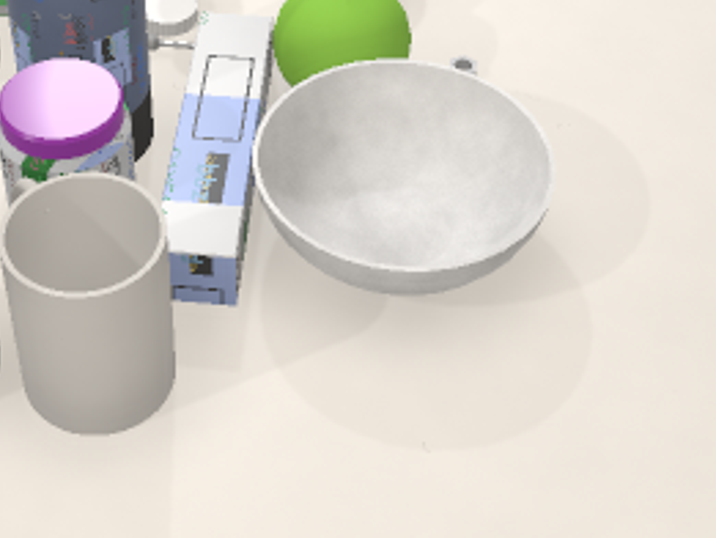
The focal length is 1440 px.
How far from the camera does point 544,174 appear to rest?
2.556ft

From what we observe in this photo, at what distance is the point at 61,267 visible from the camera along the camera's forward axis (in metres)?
0.721

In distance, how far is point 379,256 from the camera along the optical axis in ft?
2.602

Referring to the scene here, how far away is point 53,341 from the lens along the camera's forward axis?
0.658m

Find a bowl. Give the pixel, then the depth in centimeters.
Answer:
(401, 174), 83.3 centimeters

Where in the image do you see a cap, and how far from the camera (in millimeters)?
(171, 12), 911 millimeters

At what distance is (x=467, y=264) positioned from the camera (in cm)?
72.3

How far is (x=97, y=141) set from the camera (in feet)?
2.342

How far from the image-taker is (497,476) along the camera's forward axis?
711 mm

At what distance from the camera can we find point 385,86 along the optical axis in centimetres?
82.9
